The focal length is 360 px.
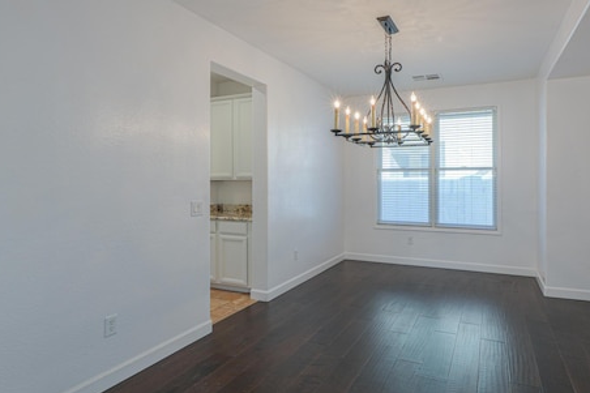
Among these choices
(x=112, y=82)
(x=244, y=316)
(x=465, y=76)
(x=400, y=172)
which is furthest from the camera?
(x=400, y=172)

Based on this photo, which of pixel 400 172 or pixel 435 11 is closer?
pixel 435 11

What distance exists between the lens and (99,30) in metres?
2.44

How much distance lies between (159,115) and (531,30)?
11.1 feet

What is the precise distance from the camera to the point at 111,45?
251 centimetres

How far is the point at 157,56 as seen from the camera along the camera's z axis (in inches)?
110

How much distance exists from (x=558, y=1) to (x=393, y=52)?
162 centimetres

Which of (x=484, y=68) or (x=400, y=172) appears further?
(x=400, y=172)

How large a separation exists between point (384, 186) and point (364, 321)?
277 centimetres

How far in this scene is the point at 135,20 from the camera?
2.64m

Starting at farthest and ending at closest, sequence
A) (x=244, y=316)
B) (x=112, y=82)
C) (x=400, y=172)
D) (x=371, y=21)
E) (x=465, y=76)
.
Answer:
(x=400, y=172)
(x=465, y=76)
(x=244, y=316)
(x=371, y=21)
(x=112, y=82)

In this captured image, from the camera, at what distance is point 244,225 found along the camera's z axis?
4.46 metres

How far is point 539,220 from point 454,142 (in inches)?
61.9

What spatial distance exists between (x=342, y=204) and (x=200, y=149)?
323 cm

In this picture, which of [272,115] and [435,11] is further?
[272,115]

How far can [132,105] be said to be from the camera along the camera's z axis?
265 centimetres

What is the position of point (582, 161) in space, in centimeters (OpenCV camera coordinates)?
(324, -39, 362)

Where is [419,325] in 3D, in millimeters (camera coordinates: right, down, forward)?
(1184, 1206, 3311)

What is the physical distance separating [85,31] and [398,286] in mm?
4031

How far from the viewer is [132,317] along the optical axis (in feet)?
8.96

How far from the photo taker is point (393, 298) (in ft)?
13.4

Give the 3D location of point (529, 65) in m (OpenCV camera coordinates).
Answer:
(2.93, -1.63, 4.02)

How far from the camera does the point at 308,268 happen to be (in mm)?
4968
